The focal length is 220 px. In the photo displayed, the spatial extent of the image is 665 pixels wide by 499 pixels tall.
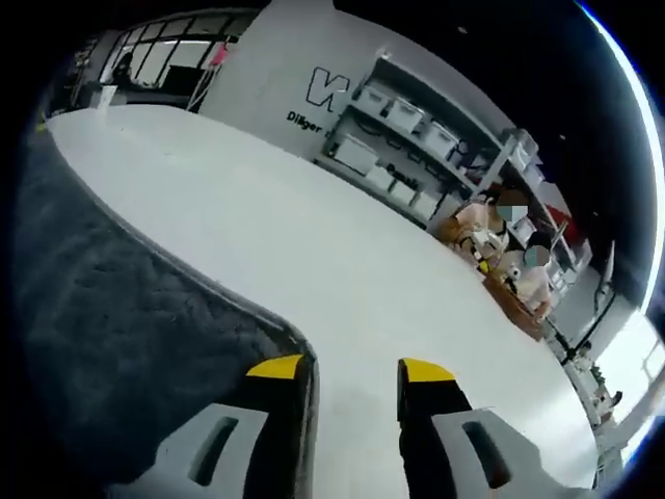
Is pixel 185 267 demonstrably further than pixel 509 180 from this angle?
No

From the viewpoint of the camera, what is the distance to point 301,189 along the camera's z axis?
41.3 centimetres

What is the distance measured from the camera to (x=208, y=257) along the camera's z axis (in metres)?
0.144

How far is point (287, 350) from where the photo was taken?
114 mm

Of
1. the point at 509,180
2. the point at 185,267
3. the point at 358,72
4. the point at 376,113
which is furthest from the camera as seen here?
the point at 509,180

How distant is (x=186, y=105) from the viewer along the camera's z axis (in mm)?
1596

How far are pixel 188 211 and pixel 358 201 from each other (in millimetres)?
495

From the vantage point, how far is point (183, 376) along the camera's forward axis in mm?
68

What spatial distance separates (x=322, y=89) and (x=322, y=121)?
1.307 ft

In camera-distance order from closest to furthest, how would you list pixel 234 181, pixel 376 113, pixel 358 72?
pixel 234 181 < pixel 376 113 < pixel 358 72

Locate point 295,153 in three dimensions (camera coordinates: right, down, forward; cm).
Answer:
(-56.4, -120.8, 227.4)

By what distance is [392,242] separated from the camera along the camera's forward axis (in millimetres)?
446

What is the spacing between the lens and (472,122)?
5.070 feet

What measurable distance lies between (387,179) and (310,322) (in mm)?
2055

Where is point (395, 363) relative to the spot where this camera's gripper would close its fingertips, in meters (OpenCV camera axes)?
(0.030, 0.031, 0.036)

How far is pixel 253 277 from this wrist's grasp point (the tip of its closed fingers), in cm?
9.6

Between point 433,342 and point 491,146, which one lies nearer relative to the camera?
point 433,342

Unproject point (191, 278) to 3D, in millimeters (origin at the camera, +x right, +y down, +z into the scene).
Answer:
(-96, 12, 113)

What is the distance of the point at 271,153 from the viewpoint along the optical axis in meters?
0.574

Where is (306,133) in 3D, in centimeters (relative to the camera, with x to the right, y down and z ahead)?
(-43.9, -141.4, 217.4)

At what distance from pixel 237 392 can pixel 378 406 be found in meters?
0.093

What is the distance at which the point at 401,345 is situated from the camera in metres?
0.187

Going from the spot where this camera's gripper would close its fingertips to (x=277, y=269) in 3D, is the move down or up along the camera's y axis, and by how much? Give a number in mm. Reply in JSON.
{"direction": "up", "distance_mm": 46}

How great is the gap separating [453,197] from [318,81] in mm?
2135

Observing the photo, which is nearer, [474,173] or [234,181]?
[234,181]

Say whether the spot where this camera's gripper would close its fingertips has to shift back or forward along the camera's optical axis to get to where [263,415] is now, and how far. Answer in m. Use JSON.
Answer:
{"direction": "back", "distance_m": 0.071}

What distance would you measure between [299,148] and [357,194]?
1952 millimetres
